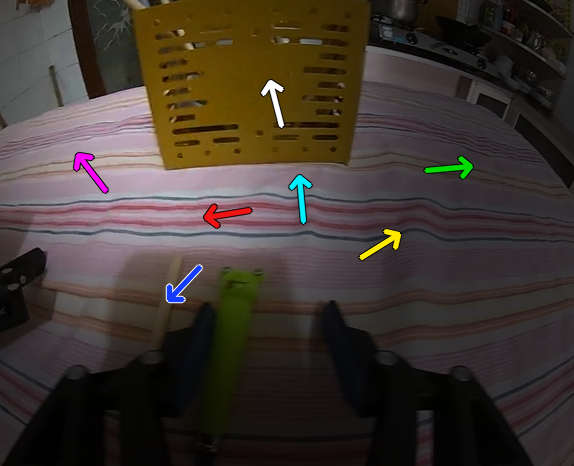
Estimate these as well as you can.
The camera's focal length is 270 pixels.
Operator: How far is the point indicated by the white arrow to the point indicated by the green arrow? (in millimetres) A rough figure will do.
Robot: About 212 mm, straight-line.
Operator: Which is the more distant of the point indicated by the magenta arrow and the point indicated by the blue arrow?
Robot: That would be the point indicated by the magenta arrow.
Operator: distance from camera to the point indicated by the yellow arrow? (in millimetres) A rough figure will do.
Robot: It's 157 mm away.
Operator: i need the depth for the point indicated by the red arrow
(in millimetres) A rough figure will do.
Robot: The camera is 162 mm from the point indicated by the red arrow.
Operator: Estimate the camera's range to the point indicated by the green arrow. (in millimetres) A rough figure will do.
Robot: 223 mm or so.
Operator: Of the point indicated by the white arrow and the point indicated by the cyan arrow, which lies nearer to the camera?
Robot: The closer one is the point indicated by the white arrow.
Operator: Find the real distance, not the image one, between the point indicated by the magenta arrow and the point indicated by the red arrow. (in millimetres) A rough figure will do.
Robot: roughly 191 mm
